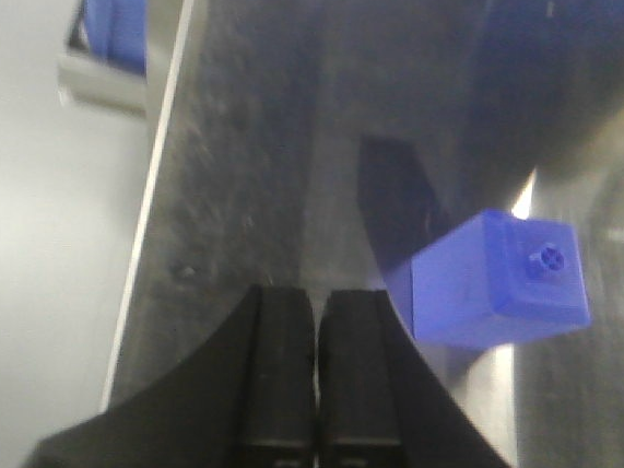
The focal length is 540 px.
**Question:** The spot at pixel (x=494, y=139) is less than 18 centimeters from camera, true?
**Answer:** no

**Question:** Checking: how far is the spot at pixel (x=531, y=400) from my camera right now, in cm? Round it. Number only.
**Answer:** 28

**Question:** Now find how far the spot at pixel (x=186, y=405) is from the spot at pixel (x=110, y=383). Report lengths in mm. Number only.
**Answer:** 178

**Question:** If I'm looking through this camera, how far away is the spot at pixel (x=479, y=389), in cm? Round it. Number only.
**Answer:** 27

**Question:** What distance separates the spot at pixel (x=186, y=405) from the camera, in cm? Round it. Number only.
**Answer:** 8

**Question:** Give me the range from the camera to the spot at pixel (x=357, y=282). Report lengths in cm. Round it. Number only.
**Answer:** 27

